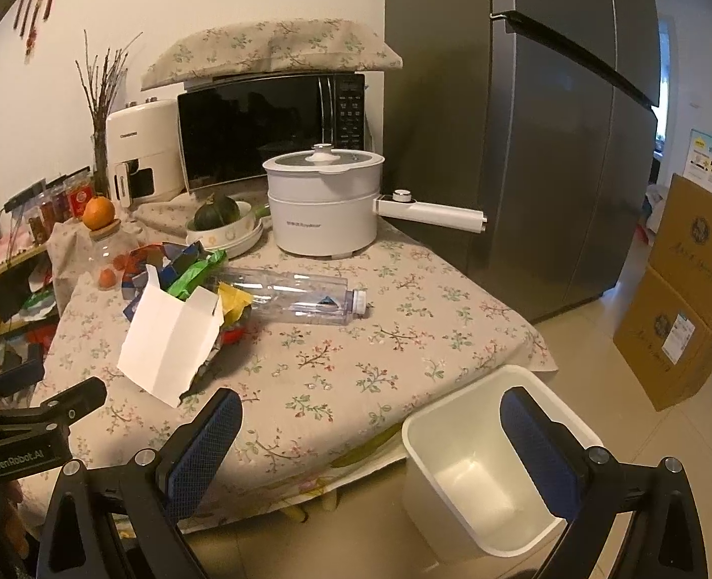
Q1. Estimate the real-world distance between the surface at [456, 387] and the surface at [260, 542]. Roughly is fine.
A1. Approximately 447 mm.

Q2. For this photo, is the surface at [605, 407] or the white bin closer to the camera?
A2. The white bin is closest.

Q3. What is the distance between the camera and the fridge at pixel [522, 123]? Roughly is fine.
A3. It's 476 mm away.

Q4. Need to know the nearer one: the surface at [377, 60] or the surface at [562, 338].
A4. The surface at [377, 60] is closer.

